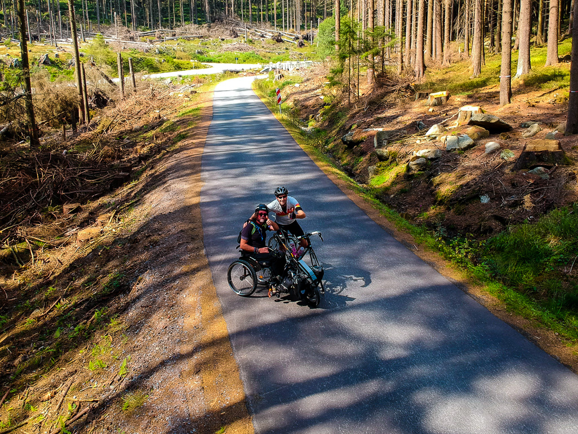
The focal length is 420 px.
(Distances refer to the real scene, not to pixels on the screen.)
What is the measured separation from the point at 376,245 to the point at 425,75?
22.2 meters

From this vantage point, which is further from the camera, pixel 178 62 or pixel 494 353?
pixel 178 62

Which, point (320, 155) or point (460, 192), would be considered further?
point (320, 155)

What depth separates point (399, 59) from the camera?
3678 centimetres

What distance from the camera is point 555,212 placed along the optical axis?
9.19 metres

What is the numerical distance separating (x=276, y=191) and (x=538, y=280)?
5.42 metres

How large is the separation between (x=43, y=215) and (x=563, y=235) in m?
15.6

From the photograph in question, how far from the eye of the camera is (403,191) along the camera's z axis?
13500 millimetres

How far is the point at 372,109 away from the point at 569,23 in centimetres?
3085

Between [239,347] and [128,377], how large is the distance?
1.68 meters

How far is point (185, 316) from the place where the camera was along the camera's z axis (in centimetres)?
717

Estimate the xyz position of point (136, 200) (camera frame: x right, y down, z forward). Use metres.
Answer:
(-5.14, -0.56, 14.12)

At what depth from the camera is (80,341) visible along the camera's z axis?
794cm

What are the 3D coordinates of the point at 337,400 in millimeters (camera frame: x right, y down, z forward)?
(611, 2297, 5223)

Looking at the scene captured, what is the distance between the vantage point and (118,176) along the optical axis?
1728 cm

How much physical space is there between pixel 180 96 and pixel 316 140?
65.2 ft

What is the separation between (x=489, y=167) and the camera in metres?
12.0

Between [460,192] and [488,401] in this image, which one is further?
[460,192]

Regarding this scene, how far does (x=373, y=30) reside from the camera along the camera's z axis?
22984 millimetres

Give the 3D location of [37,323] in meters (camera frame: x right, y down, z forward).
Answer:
(-5.53, 2.34, 9.19)

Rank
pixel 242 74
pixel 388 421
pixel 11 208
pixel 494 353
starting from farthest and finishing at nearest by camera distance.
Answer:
pixel 242 74, pixel 11 208, pixel 494 353, pixel 388 421

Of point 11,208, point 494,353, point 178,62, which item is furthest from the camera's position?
point 178,62

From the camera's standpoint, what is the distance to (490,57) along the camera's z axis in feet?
117
